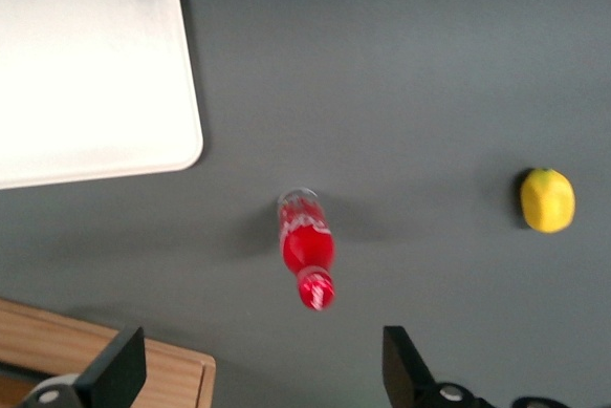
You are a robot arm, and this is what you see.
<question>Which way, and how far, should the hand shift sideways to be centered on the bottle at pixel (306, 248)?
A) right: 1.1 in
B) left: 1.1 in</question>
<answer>A</answer>
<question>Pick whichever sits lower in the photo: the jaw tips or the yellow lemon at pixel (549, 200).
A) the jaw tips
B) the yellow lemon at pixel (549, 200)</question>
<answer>A</answer>
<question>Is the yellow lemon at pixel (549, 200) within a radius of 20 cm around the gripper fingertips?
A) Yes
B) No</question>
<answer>B</answer>
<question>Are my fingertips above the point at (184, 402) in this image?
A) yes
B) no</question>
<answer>A</answer>
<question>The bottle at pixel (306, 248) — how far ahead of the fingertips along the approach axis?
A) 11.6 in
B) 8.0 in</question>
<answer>B</answer>
